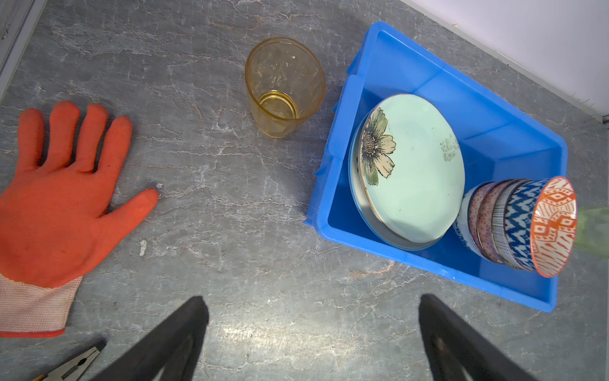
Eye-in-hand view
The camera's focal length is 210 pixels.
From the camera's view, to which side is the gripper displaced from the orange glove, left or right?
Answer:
right
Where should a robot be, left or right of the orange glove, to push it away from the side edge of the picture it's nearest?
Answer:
left
